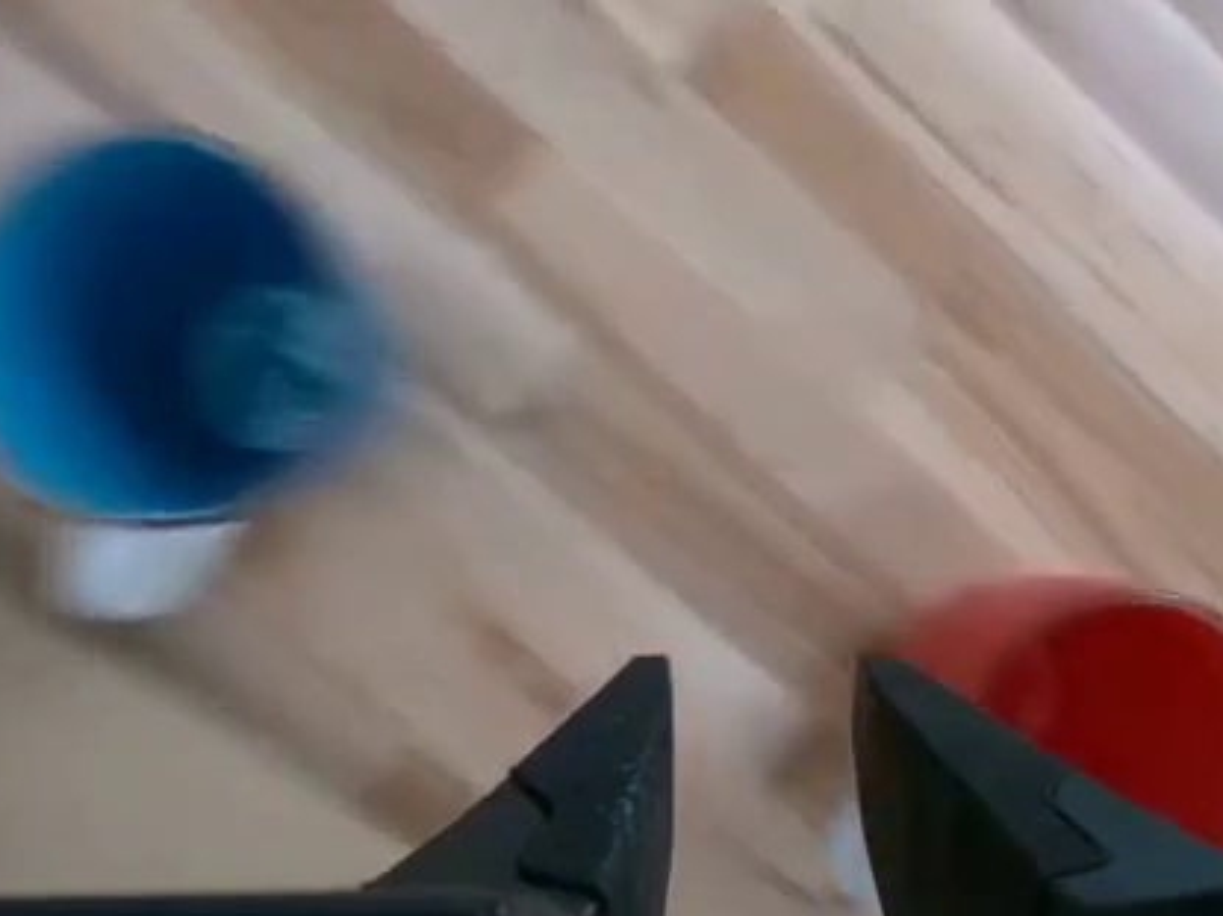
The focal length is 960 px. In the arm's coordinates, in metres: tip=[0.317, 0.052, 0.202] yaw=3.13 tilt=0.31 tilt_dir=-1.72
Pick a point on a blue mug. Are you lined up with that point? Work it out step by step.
Blue mug: pixel (145, 325)
Going straight down, the gripper lands at: (684, 551)
Error right in the picture ≈ -0.152 m
Error up in the picture ≈ 0.066 m
Picture right, in the arm's axes = (cos(yaw), sin(yaw)) = (cos(3.13), sin(3.13)) = (-1.000, 0.012)
Picture up, in the arm's axes = (-sin(yaw), cos(yaw)) = (-0.012, -1.000)
Move = error right × picture right + error up × picture up = -0.152 × (-1.000, 0.012) + 0.066 × (-0.012, -1.000) = (0.151, -0.068) m
New position = tip + move = (0.317, 0.052) + (0.151, -0.068) = (0.468, -0.016) m
Length of the move = √(0.151² + (-0.068)²) = 0.166 m
Lined up (within 0.02 m)? 0.166 ≥ 0.02, so no
